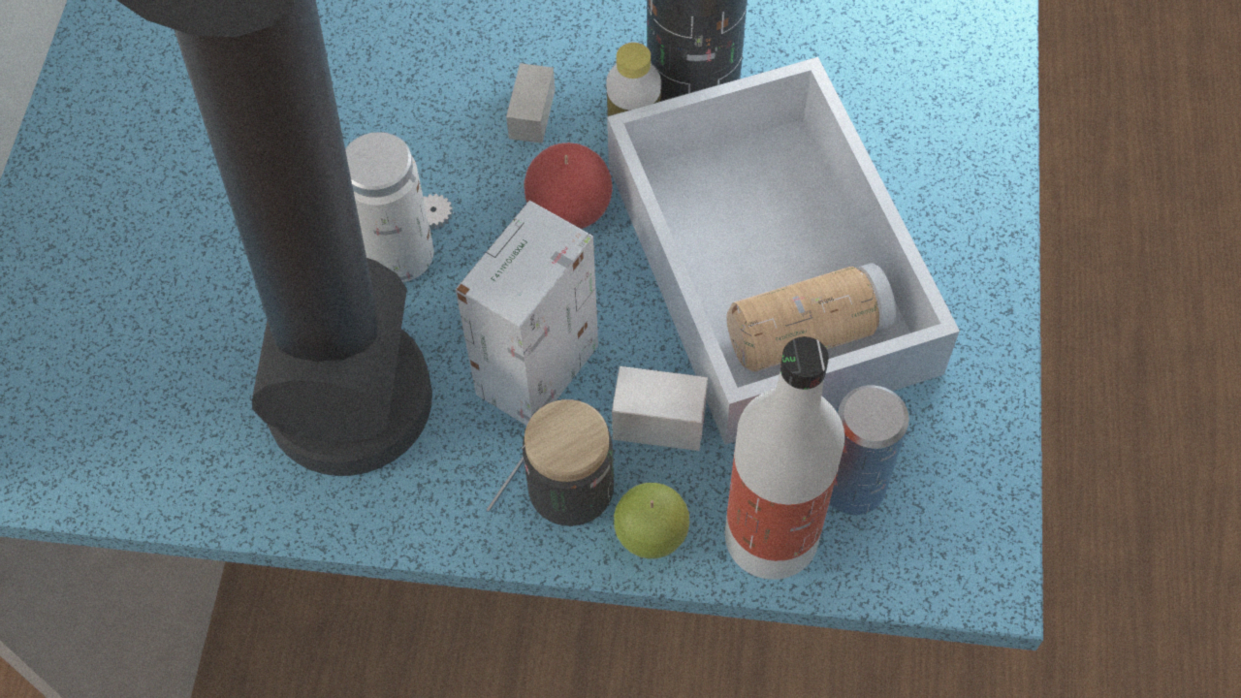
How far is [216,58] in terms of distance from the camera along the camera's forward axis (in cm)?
89.4

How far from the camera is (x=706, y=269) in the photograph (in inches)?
55.56

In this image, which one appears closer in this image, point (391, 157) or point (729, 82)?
point (391, 157)

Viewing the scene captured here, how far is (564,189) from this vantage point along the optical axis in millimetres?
1377

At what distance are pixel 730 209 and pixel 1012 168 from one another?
0.867 ft

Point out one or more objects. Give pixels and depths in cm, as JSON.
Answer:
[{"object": "box", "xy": [530, 312], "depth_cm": 119.2}, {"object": "jar", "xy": [811, 313], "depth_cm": 132.0}]

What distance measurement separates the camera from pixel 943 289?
1.402 metres

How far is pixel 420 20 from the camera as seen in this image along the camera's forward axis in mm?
1556

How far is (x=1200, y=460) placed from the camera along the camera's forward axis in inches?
91.85

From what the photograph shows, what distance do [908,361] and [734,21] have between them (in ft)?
1.086

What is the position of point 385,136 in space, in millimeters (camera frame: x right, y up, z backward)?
(-192, 174, -1306)

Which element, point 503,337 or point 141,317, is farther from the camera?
point 141,317

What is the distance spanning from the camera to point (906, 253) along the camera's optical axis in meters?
1.332

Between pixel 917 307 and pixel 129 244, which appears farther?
pixel 129 244

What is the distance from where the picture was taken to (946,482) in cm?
131.2

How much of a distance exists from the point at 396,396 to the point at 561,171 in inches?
9.61

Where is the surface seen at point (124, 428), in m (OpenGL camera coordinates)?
(-0.418, -0.067, -1.345)

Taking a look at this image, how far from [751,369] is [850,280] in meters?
0.111
